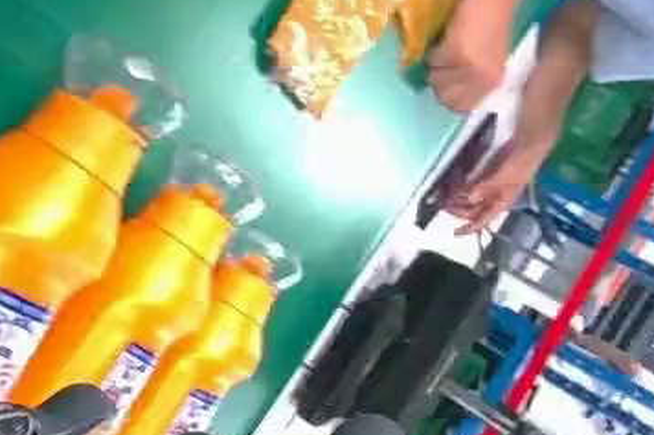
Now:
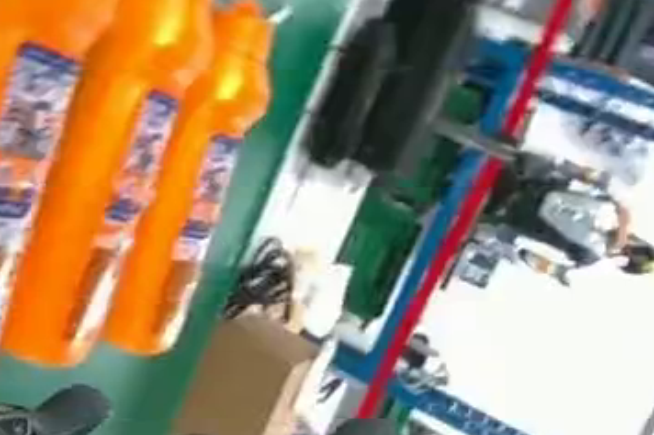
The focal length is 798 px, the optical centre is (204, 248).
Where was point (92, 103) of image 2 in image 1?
[63, 349]
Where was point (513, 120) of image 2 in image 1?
[517, 394]
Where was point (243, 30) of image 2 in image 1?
[243, 288]
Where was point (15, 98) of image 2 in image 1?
out of view
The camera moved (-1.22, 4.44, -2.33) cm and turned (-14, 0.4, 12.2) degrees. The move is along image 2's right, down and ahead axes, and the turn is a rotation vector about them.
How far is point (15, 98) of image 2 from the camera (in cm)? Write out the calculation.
Match in image 1: out of view, so can't triangulate
Depth by eye ≈ 35.8 cm
